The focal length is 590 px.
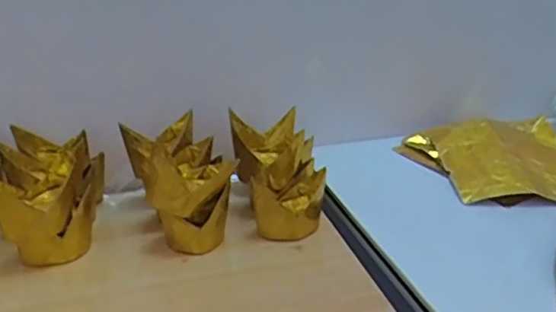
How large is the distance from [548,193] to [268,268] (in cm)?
24.1

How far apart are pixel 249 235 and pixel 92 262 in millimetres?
112

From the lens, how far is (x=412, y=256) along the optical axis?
0.390 meters

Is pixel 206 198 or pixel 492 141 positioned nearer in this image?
pixel 206 198

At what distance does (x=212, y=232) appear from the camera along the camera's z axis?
41.5cm

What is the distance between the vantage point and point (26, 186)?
1.363ft

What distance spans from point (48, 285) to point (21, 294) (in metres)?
0.016

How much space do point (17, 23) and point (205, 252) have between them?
64.1 centimetres

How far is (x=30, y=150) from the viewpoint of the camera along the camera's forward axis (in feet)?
1.508

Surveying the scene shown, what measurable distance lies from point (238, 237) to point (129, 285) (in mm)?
92

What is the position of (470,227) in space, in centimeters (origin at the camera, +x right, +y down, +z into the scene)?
(13.8, 5.2, 42.6)

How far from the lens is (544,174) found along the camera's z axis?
0.494 meters

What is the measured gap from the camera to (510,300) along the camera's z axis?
356 mm

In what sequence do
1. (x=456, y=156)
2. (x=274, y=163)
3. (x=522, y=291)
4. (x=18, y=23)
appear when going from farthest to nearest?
(x=18, y=23) > (x=456, y=156) > (x=274, y=163) > (x=522, y=291)

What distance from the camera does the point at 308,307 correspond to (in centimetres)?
36.6

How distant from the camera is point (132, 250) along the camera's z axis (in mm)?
423

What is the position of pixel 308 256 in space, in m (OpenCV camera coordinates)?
(0.022, 0.071, 0.415)

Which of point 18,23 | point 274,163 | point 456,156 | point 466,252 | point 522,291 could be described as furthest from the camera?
point 18,23

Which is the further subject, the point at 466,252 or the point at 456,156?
the point at 456,156

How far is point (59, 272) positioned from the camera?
39.7cm

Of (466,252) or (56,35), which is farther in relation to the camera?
(56,35)

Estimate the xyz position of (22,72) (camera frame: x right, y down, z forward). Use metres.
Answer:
(-0.403, -0.131, 0.934)

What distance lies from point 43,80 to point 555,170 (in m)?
0.757
